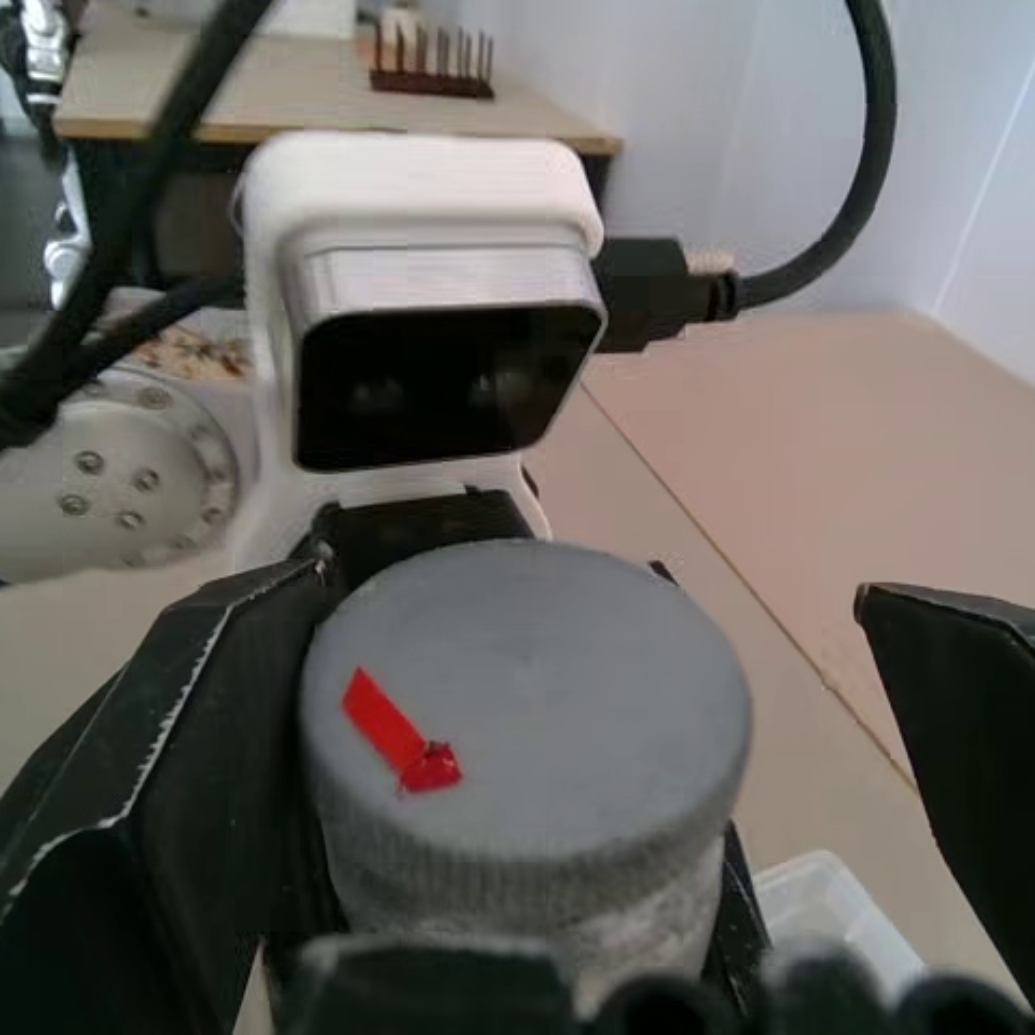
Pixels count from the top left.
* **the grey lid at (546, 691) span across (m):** 0.044
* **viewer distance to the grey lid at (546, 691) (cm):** 8.5
